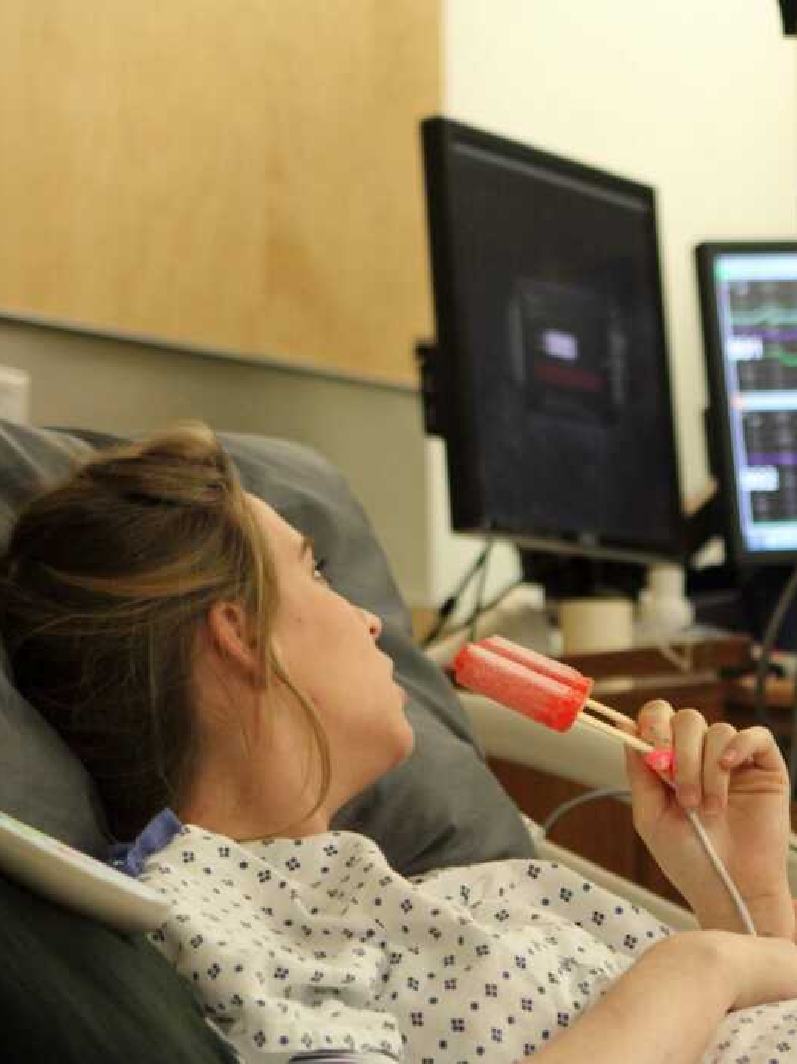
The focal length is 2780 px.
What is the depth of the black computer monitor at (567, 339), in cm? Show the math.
Endpoints: (532, 146), (567, 549)
Physical size ≈ 34.0 cm
Size in pixels = √((567 - 532)² + (549 - 146)²) = 405 px
Depth = focal length × physical size / size in pixels = 2780 × 34.0 / 405 = 233.4 cm
